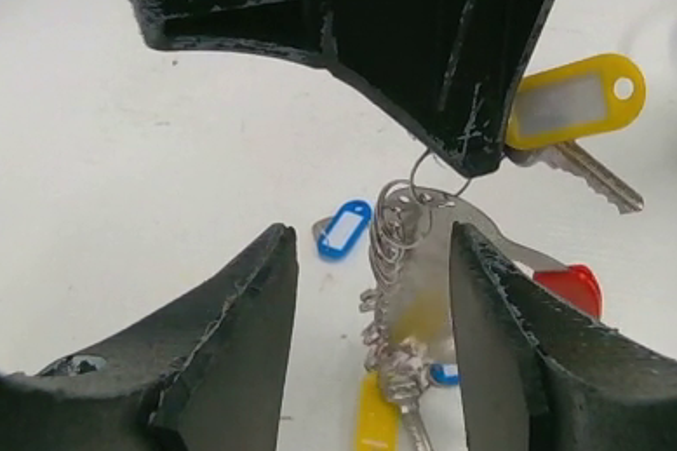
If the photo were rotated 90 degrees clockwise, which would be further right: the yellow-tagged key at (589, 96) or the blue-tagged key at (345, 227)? The yellow-tagged key.
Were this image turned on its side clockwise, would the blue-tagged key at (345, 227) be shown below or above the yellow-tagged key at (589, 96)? Above.
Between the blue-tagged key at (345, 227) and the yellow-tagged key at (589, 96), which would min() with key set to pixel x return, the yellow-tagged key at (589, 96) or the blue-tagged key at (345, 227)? The blue-tagged key.
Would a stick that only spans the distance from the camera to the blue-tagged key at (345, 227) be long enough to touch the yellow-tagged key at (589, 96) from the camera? Yes.
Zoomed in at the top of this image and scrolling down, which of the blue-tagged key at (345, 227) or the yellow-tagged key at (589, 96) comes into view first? The yellow-tagged key.
